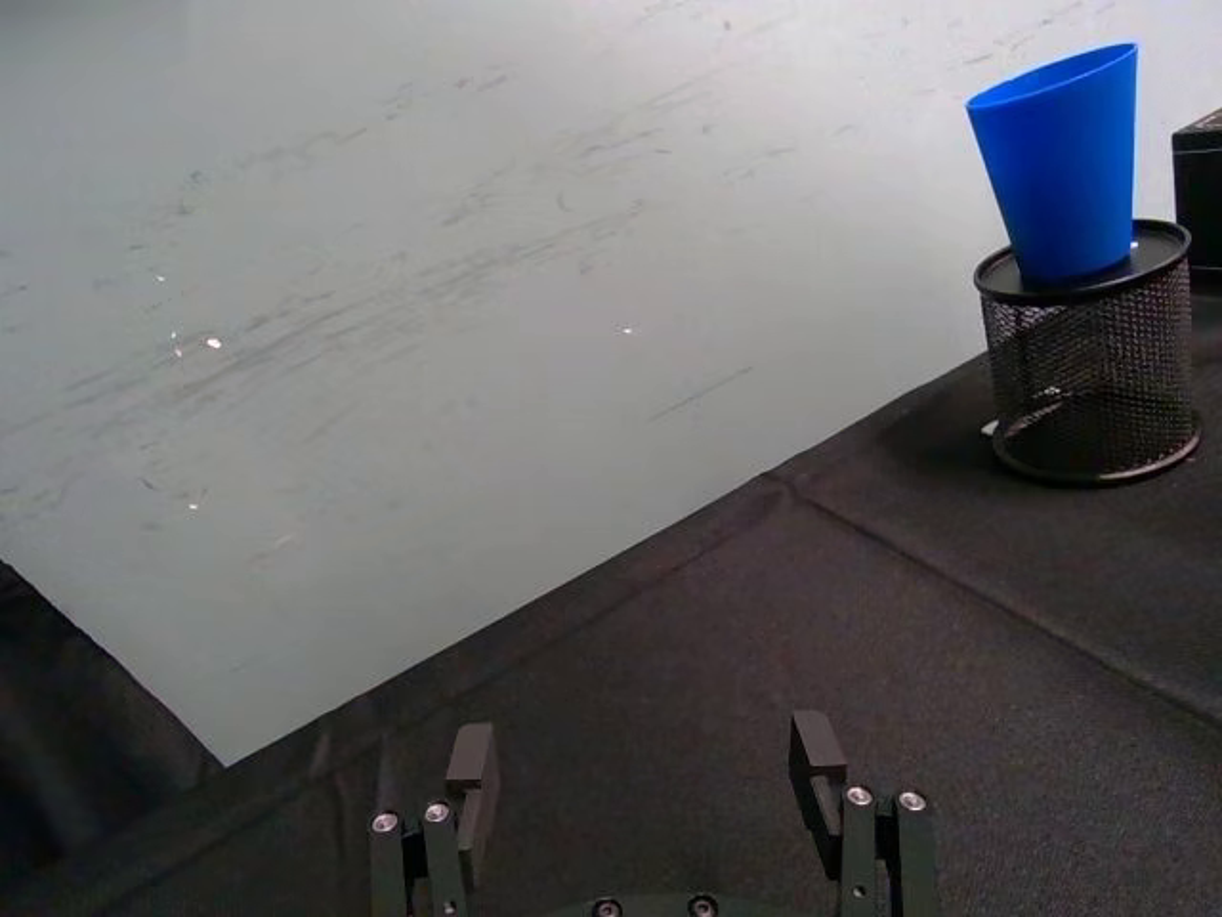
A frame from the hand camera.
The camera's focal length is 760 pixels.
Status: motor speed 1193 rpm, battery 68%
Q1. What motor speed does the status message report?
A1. The reported motor speed is 1193 rpm.

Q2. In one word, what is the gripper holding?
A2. Nothing

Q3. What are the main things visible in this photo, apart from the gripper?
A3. Blue cup, black mesh holder, white board-like surface, black cloth, dark boxy object

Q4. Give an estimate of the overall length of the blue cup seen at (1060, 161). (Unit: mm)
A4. 97

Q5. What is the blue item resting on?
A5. A round black mesh holder

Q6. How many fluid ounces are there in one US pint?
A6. There are 16 US fluid ounces in one US pint.

